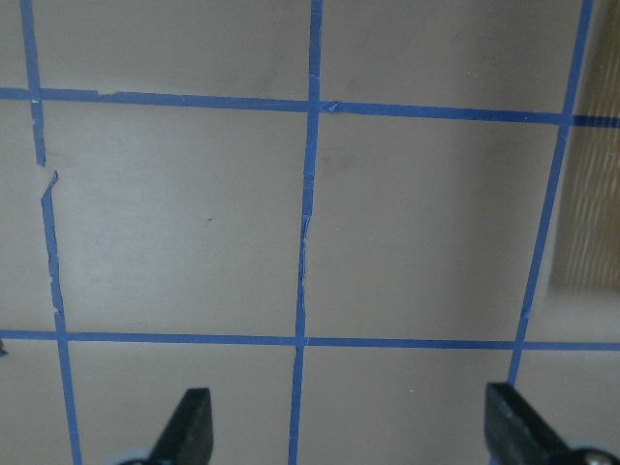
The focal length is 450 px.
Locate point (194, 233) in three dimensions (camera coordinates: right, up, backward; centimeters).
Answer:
(-11.4, -0.1, -43.8)

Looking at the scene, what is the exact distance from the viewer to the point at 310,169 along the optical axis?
1.393 feet

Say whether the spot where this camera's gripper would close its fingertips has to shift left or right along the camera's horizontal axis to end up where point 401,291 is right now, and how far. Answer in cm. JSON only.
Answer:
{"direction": "right", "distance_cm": 8.1}

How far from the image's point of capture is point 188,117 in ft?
1.332

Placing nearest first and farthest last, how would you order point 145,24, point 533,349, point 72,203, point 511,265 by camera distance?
1. point 145,24
2. point 72,203
3. point 511,265
4. point 533,349

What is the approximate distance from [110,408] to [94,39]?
0.375m

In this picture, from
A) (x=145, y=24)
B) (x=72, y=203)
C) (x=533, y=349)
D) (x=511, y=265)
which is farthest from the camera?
(x=533, y=349)

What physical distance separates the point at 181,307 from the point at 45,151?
0.193m

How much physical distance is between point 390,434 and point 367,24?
1.424 feet

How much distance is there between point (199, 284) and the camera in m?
0.453

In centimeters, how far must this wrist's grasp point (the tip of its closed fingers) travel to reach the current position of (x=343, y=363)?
33.9

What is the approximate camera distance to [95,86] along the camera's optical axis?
1.294 feet

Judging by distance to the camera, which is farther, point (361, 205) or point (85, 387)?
point (85, 387)

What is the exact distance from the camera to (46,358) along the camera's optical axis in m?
0.470

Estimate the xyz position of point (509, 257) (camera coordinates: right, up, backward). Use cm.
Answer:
(20.1, -2.5, -46.0)

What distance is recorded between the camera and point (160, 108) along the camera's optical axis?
402 mm

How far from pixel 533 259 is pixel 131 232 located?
40.3cm

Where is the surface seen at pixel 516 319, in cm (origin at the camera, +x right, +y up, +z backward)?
(21.9, -9.3, -48.2)

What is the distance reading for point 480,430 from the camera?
1.715 feet

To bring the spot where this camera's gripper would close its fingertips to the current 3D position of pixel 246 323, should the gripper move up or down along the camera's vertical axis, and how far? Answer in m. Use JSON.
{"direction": "down", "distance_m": 0.036}

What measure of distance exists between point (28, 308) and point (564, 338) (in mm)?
564

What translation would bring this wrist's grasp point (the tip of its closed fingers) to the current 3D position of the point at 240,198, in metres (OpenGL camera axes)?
(-0.080, 0.090, -0.270)

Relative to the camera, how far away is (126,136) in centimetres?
40.8

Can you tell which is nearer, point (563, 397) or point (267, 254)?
point (267, 254)

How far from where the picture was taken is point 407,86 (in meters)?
0.407

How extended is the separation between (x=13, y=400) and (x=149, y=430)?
148mm

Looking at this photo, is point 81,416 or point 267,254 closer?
point 267,254
